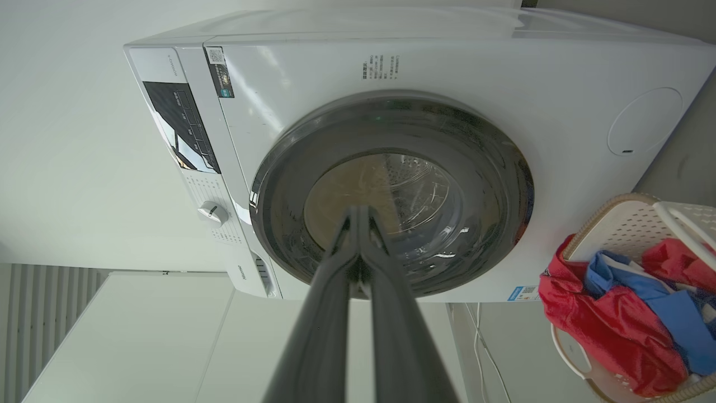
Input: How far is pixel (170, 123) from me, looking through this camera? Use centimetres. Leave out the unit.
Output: 42.4
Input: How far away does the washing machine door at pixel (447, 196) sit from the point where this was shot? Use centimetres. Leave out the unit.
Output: 52.4
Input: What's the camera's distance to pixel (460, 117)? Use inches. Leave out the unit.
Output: 13.8
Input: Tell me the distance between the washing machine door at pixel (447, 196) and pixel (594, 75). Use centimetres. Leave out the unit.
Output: 27.3
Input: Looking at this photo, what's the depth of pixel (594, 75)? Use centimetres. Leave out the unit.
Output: 35.7
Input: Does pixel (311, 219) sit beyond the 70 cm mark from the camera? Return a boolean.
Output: False
